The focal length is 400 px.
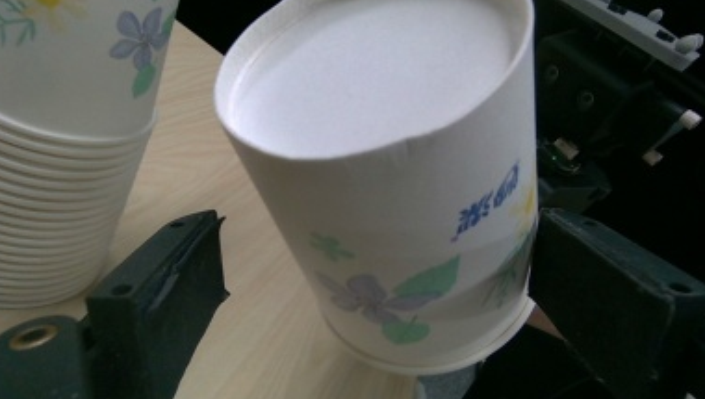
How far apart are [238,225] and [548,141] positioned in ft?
0.735

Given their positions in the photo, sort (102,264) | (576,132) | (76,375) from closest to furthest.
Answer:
1. (76,375)
2. (576,132)
3. (102,264)

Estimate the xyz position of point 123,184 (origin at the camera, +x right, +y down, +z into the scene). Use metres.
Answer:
(-0.102, -0.007, 0.175)

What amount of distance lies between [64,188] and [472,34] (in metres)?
0.156

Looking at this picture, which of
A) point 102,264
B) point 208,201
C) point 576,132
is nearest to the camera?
point 576,132

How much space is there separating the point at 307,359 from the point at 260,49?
21.6cm

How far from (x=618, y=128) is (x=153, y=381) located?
0.602 feet

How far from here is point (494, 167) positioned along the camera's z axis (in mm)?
66

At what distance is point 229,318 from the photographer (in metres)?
0.242

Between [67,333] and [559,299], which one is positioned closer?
[67,333]

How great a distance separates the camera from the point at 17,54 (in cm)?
11.9

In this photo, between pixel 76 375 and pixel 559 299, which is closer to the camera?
pixel 76 375

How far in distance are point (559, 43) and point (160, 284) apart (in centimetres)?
17.1

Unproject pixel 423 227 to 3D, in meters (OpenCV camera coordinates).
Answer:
(0.012, 0.005, 0.067)

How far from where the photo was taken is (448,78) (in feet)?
0.204

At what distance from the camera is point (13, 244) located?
156 mm

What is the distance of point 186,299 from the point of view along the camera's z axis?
0.253 ft

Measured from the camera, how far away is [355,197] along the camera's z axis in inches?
2.44

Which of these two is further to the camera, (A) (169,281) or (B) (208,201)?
(B) (208,201)

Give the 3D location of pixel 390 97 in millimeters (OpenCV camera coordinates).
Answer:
(6, -16, 63)

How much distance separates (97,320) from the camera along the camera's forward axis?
2.41 inches

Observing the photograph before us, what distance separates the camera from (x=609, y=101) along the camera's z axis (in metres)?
0.158

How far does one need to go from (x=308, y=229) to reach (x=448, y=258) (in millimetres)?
27
